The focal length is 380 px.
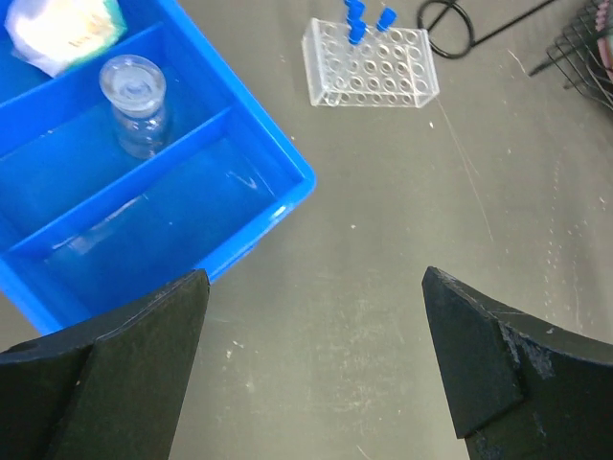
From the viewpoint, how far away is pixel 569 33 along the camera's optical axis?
0.530 m

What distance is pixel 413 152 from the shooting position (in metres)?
0.414

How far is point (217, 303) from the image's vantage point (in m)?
0.325

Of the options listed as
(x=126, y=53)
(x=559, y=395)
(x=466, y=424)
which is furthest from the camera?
(x=126, y=53)

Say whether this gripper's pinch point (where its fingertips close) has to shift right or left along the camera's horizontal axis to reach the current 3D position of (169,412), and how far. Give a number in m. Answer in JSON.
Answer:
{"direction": "left", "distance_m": 0.044}

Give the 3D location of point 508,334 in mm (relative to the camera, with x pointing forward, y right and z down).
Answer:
(83, 44, 23)

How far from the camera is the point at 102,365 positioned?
78 mm

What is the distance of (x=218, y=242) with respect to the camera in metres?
0.328

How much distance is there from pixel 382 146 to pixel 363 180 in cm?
4.7

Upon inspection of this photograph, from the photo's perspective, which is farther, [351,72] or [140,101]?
[351,72]

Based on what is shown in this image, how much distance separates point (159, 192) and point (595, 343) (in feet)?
1.023

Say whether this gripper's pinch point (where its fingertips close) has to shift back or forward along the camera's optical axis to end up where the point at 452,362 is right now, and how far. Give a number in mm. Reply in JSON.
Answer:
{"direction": "back", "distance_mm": 33}

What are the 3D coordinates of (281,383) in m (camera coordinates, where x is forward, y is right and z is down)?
(0.330, -0.027, 0.135)

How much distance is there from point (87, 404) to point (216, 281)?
10.12 inches

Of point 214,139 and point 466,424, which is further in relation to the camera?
point 214,139

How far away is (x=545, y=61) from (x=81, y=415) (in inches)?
24.54

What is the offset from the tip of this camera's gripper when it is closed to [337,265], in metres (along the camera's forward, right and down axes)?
(0.215, 0.024, 0.015)

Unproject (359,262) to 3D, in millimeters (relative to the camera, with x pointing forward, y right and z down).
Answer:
(372, 48, 31)

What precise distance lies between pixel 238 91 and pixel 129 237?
148mm

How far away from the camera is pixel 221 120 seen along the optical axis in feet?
0.984

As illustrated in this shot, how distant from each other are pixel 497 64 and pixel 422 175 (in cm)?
20.4

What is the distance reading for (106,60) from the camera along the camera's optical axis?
10.76 inches

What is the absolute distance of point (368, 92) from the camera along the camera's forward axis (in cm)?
37.4

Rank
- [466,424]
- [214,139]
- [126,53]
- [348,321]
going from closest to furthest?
[466,424] → [126,53] → [214,139] → [348,321]

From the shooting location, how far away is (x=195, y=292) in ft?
0.449

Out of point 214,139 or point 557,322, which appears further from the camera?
point 557,322

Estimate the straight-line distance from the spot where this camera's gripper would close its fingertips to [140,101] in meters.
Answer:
0.179
